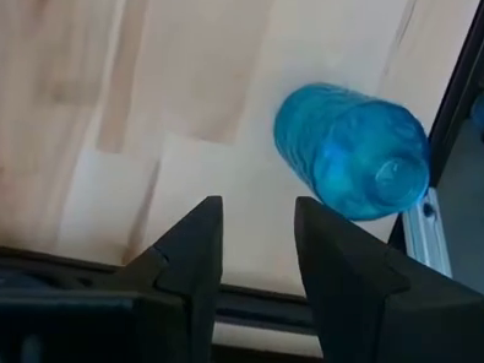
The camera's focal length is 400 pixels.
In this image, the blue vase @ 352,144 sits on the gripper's right.
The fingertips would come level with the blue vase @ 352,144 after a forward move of 0.085 meters.
